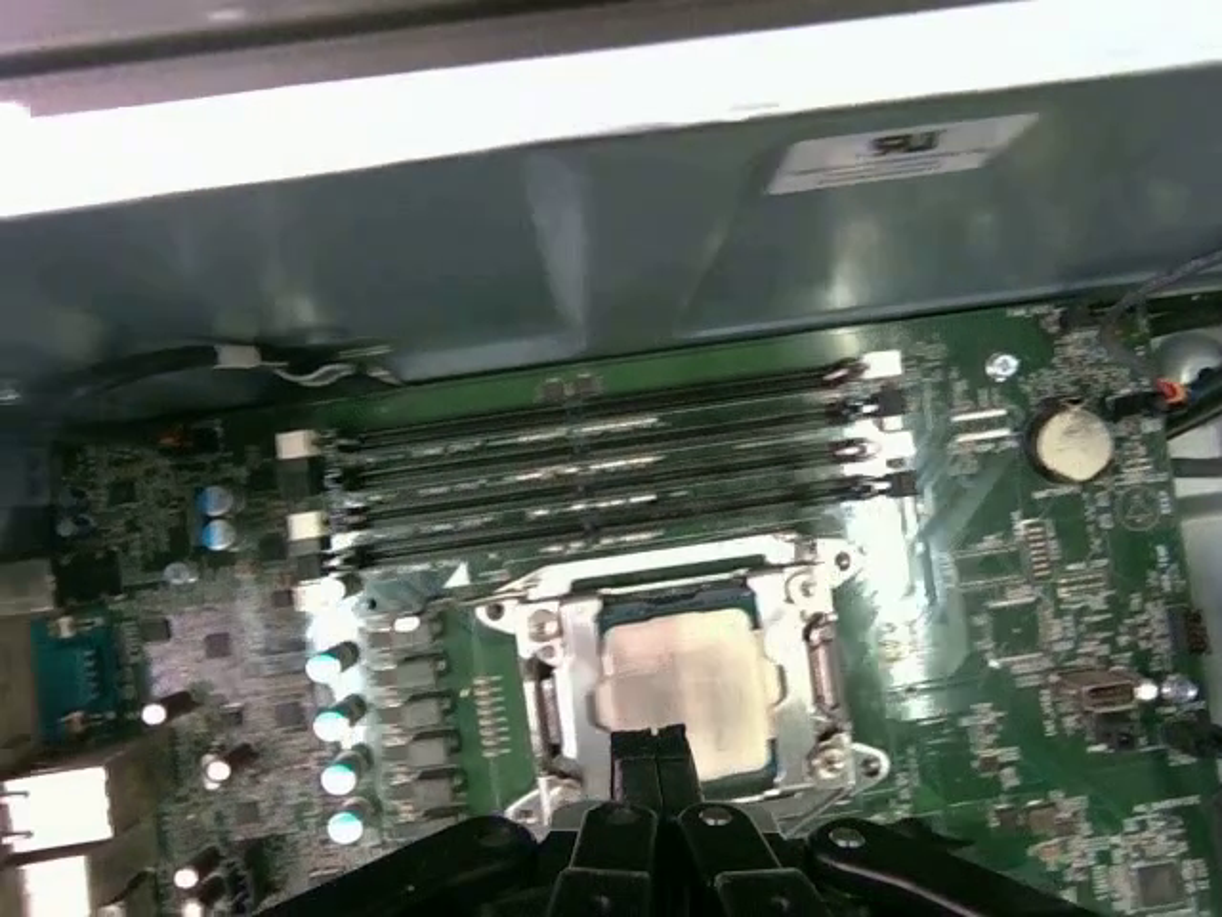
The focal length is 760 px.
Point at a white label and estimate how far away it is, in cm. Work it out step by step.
Location: (965, 144)
Opposite edges: (779, 169), (1015, 139)
Apparent size = √((1015 - 779)² + (169 - 139)²) = 238 px
Physical size ≈ 3.1 cm
Depth = focal length · physical size / apparent size = 760 · 3.1 / 238 = 9.9 cm
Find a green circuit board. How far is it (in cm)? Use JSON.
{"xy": [1007, 577], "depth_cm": 20.6}
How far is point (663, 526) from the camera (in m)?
0.20
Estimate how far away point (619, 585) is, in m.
0.20
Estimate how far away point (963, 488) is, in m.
0.21
